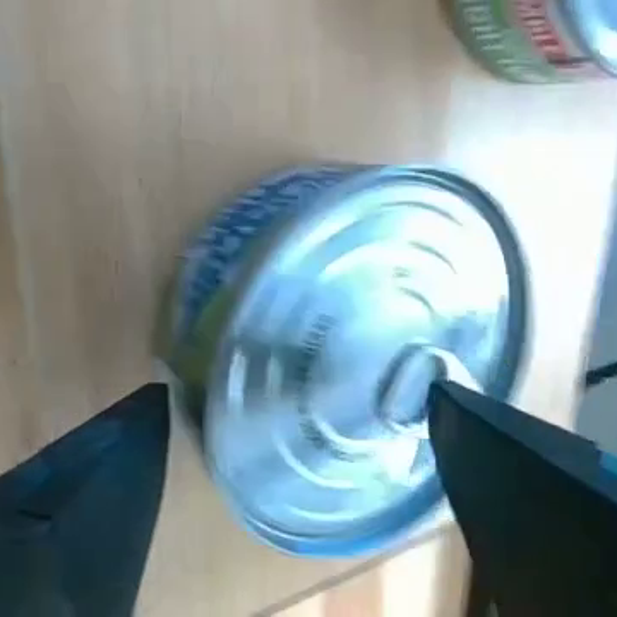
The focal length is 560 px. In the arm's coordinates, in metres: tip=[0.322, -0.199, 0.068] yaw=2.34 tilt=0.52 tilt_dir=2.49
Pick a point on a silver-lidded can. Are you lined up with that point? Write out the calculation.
Silver-lidded can: pixel (352, 300)
Where the gripper would land: (294, 393)
Error right in the image ≈ 0.014 m
Error up in the image ≈ 0.017 m
Image right, in the arm's axes = (cos(yaw), sin(yaw)) = (cos(2.34), sin(2.34)) = (-0.696, 0.718)
Image up, in the arm's axes = (-sin(yaw), cos(yaw)) = (-0.718, -0.696)
Move = error right · image right + error up · image up = 0.014 · (-0.696, 0.718) + 0.017 · (-0.718, -0.696) = (-0.022, -0.002) m
New position = tip + move = (0.322, -0.199) + (-0.022, -0.002) = (0.300, -0.201) m
Length of the move = √((-0.022)² + (-0.002)²) = 0.022 m
Lined up (within 0.02 m)? 0.022 ≥ 0.02, so no
